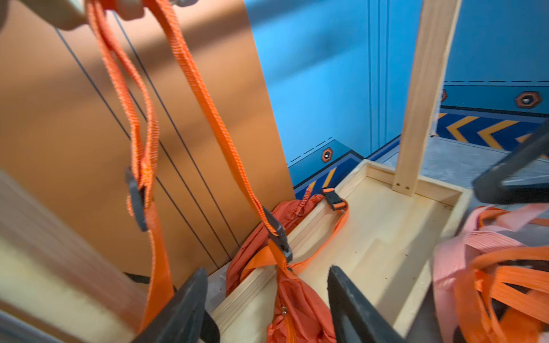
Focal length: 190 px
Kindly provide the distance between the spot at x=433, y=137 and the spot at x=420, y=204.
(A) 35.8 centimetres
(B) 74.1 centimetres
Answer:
A
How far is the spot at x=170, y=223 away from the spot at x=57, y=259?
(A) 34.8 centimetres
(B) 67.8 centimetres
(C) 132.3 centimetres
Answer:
A
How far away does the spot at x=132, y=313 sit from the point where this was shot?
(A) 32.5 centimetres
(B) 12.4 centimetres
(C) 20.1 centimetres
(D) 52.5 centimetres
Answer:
B
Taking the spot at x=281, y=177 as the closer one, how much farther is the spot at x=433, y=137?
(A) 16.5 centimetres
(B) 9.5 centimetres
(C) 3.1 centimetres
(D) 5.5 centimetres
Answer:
A
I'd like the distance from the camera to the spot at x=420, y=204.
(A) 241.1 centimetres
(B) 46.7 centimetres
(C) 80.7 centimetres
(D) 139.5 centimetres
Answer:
B
